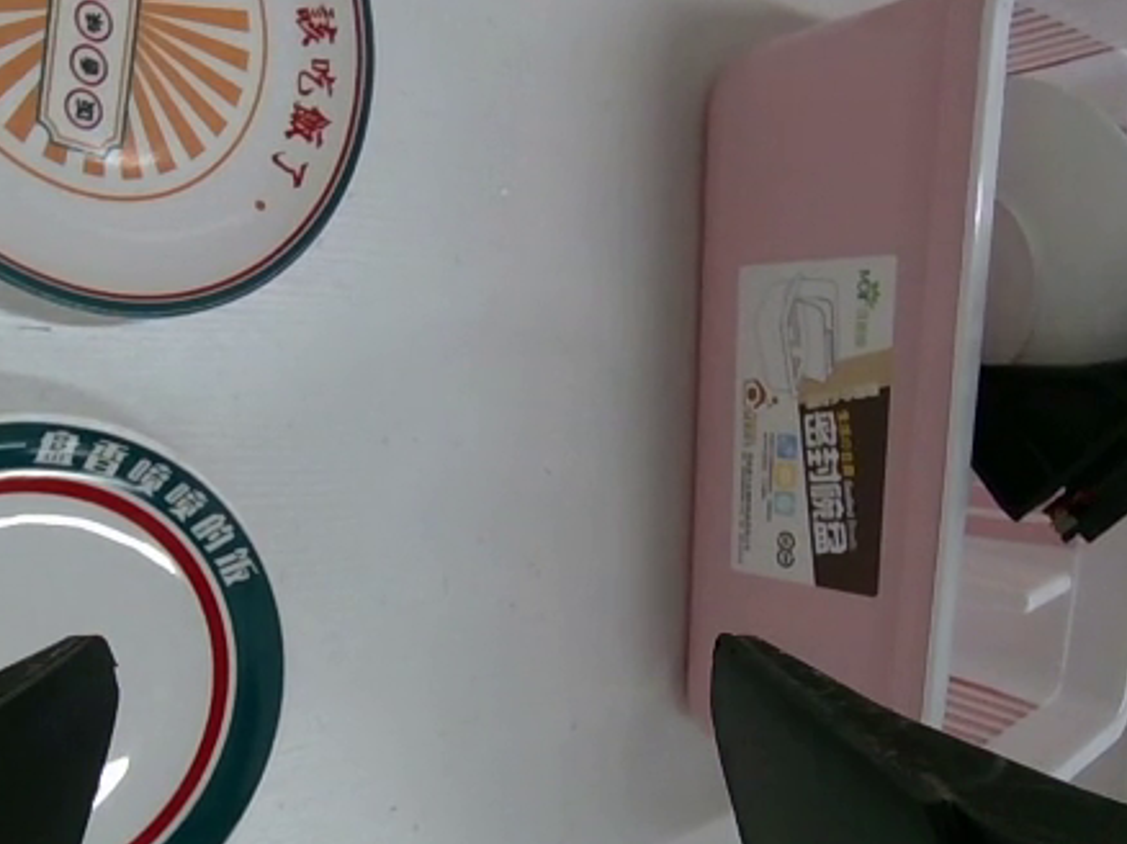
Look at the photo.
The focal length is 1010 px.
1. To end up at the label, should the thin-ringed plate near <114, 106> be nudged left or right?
right
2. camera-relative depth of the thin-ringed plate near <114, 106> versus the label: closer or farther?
closer
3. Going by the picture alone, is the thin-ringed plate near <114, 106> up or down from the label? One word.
up
